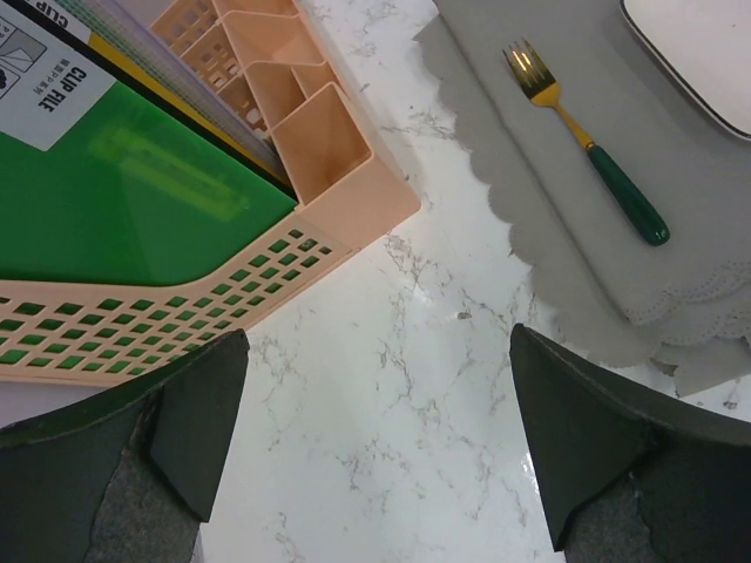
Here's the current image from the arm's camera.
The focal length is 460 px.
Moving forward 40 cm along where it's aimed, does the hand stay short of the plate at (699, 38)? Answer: No.
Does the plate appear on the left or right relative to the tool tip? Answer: Right.
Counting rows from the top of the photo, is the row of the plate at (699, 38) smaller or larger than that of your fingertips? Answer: Smaller.
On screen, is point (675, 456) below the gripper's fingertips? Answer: Yes.
